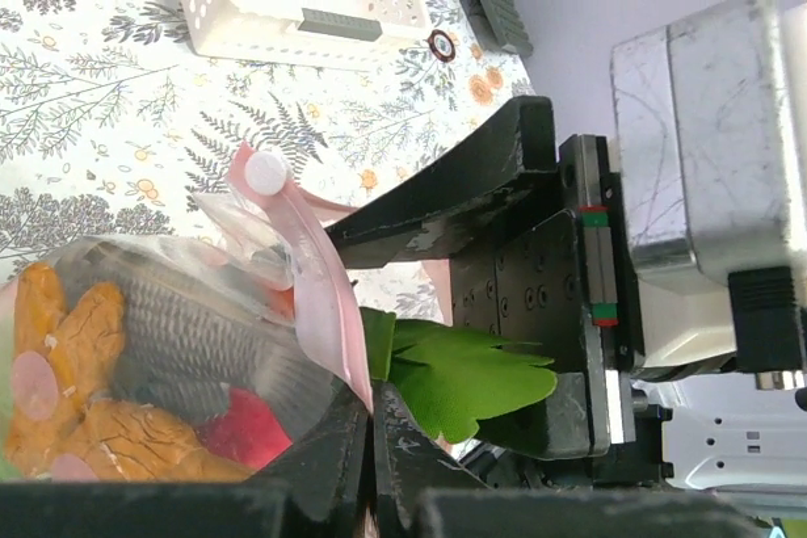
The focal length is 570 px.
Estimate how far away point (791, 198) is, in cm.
8.0
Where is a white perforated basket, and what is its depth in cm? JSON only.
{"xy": [242, 29], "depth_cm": 43.5}
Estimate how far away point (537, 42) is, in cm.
76.3
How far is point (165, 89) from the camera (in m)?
0.444
